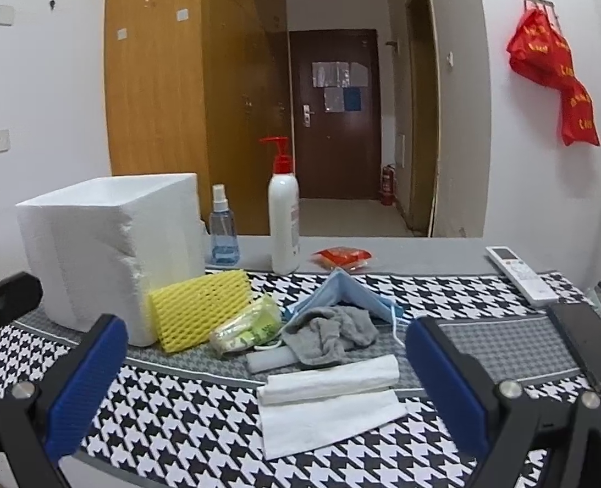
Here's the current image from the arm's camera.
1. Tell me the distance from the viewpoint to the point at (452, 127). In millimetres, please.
Approximately 1686 mm.
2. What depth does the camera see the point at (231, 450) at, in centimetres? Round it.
Approximately 22 cm.
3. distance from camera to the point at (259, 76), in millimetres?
Approximately 2334 mm.
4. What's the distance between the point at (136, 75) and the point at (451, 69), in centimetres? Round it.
Approximately 169 cm.
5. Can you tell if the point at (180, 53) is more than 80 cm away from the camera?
Yes.
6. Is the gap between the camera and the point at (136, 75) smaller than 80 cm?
No.
